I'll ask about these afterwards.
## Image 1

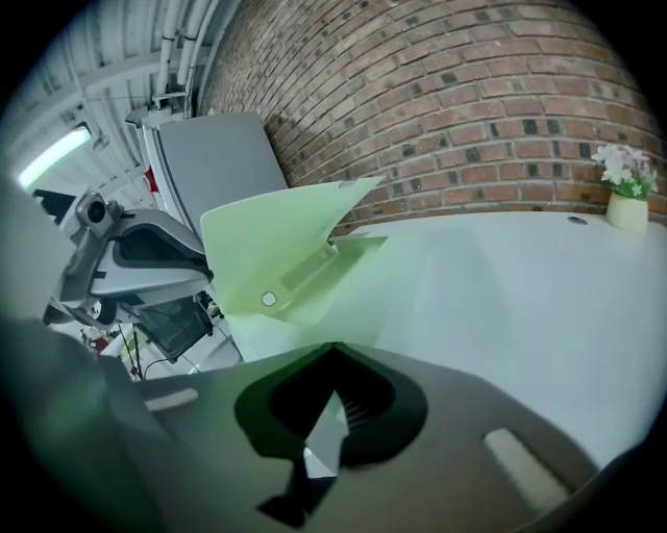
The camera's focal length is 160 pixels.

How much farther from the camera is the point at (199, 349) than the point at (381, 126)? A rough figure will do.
About 1004 mm
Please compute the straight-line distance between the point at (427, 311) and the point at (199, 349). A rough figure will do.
About 2290 mm
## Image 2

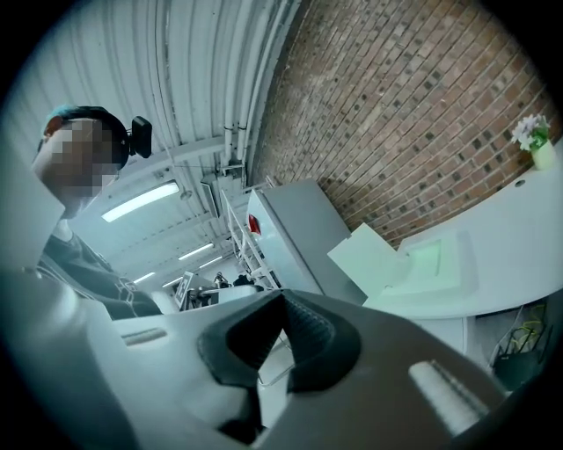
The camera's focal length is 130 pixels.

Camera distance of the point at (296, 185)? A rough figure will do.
About 960 mm
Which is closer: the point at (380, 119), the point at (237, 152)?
The point at (380, 119)
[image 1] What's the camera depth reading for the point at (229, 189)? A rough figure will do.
About 548 mm
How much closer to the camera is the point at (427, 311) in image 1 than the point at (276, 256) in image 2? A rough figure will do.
732 mm
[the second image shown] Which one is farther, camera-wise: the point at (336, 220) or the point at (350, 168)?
The point at (336, 220)
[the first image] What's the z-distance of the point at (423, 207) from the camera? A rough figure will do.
About 476 mm
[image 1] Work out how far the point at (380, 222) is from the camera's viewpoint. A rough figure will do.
About 616 mm
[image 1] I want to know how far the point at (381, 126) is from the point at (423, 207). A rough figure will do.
About 307 mm
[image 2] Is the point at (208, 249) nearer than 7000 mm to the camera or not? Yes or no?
Yes
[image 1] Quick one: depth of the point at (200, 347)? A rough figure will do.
About 1436 mm
